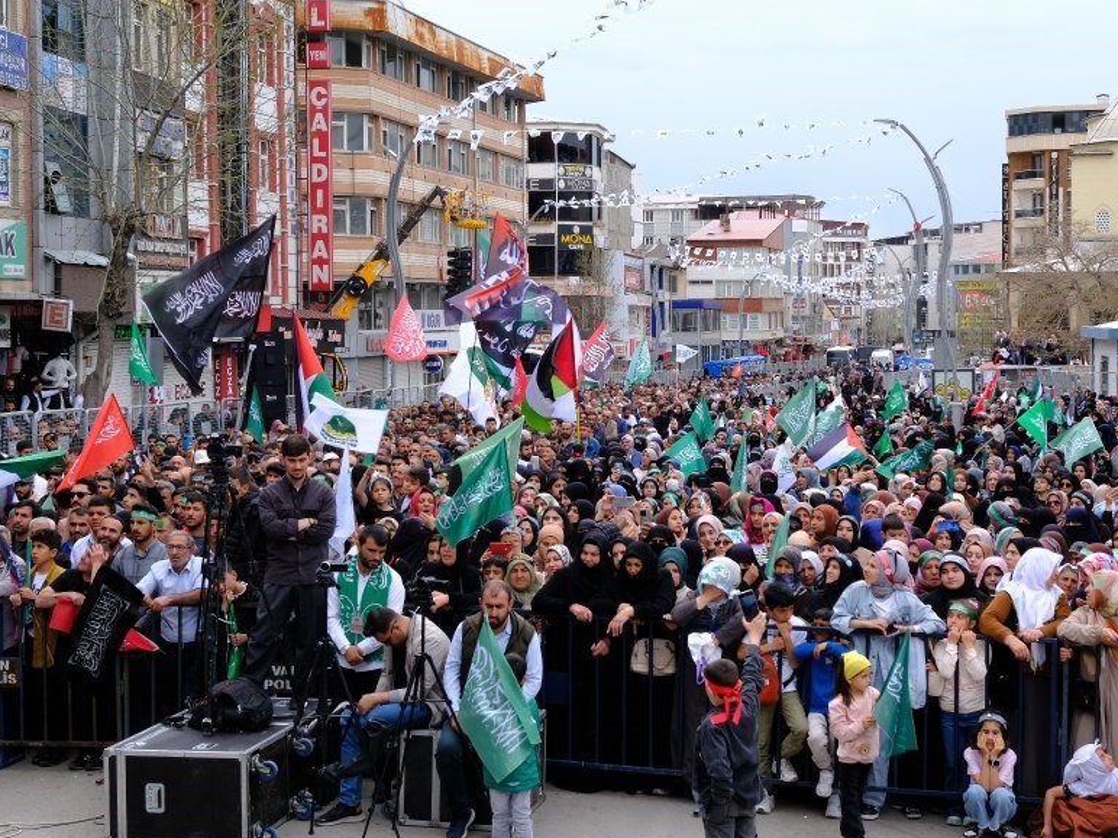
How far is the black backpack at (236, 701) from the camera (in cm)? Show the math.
Edge pixels: (201, 706), (273, 706)
Actual size ≈ 38.4 cm
Size in pixels = 273 - 201 = 72 px
Focal length ≈ 1830 px
Distance = focal length * actual size / size in pixels = 1830 * 38.4 / 72 = 976.0 cm
